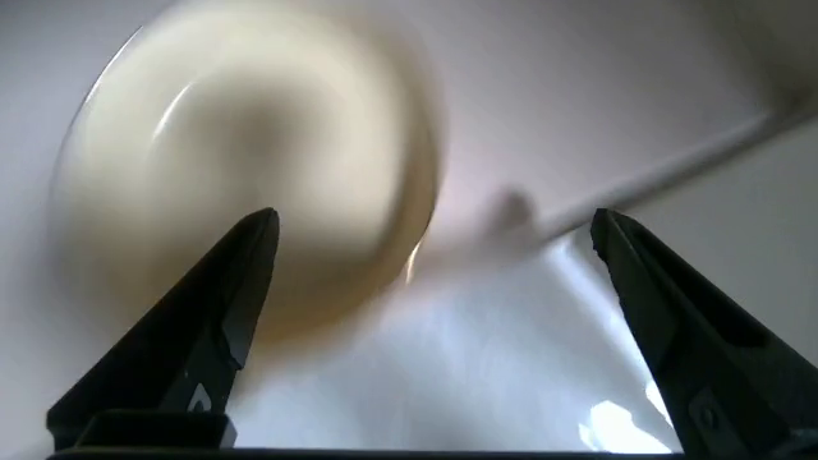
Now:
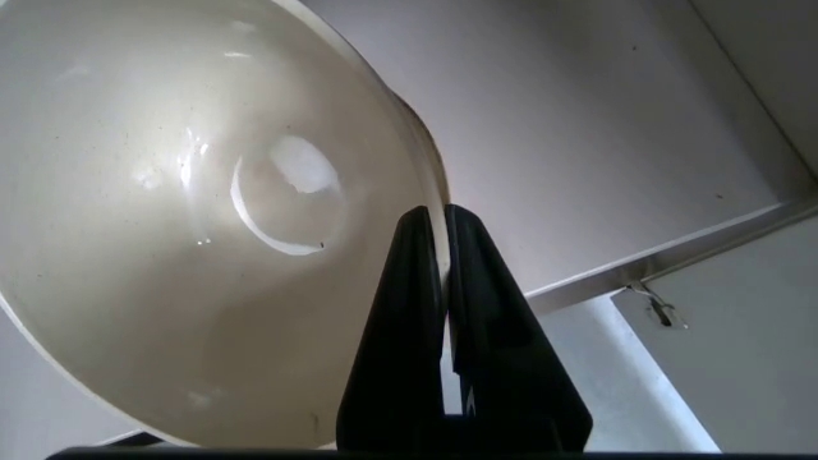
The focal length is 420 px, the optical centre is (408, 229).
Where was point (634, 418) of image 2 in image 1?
[591, 355]
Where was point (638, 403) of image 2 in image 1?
[593, 340]
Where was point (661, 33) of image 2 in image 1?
out of view
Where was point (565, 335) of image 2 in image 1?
[522, 284]
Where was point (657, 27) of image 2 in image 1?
out of view
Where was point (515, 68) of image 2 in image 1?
out of view
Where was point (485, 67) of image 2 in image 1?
out of view
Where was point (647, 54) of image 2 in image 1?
out of view
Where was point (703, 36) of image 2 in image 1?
out of view
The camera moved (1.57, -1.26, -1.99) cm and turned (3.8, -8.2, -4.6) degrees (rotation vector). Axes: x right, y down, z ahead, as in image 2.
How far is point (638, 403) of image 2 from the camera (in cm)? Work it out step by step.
Match in image 1: (593, 340)
Lens distortion: small
With the camera's turn undone = (593, 340) rotated by (-3.8, 8.2, 4.6) degrees = (663, 399)
Shift in x = 663 - 638 = 25 px
Pixels from centre = 663 - 408 = 255 px
Depth = (focal length × move right - pixels from centre × move ahead) / shift = (420 × 1.57 - 255 × (-1.99)) / 25 = (659.4 - (-507.45)) / 25 = 1166.85 / 25 = 46.7 cm
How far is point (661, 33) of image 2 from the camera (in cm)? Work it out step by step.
Match in image 1: out of view, so can't triangulate
Estimated depth ≈ 18.5 cm
